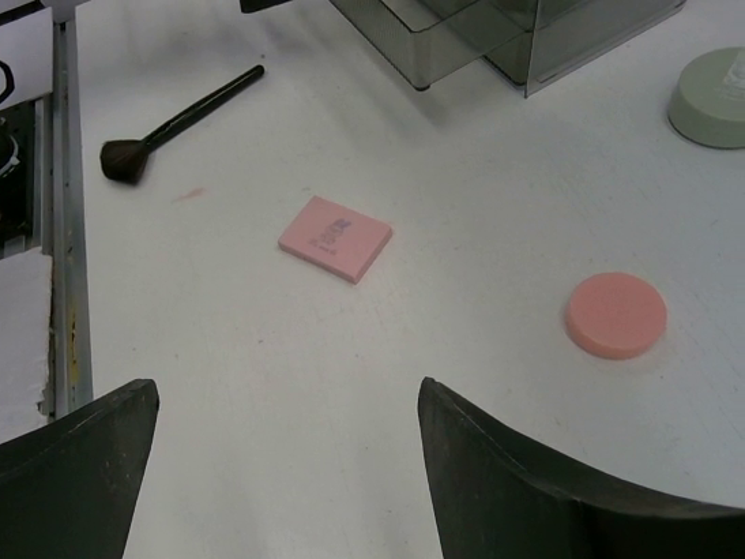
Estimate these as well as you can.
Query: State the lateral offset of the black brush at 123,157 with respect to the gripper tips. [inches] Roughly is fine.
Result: It's 7 in to the left.
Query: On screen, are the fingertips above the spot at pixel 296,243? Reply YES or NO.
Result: NO.
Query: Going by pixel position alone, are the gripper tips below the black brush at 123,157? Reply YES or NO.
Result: YES.
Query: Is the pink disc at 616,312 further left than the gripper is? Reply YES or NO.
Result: NO.
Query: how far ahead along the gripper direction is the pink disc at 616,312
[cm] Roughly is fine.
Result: About 14 cm.
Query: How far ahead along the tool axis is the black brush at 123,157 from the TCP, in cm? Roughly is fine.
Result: Close to 36 cm.
